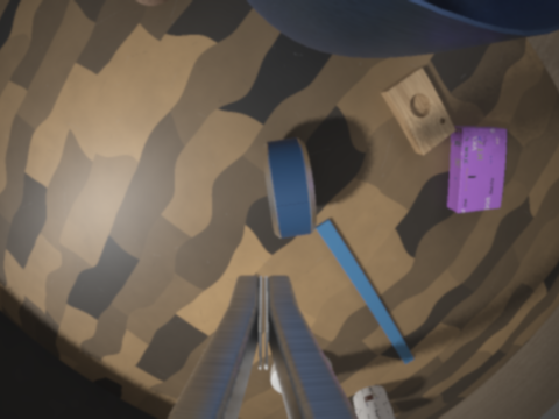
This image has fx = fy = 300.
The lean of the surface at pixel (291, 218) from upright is 71 degrees.
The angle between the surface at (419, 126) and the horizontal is 0 degrees.
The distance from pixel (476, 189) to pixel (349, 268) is 0.174 metres.
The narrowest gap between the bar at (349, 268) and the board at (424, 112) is 0.120 metres.
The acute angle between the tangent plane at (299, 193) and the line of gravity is 82 degrees.
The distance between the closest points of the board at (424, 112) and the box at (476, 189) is 0.005 metres.
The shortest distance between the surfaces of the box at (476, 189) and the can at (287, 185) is 0.169 metres.
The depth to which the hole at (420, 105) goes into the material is 0.012 metres.
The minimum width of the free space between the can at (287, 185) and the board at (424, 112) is 0.098 metres.
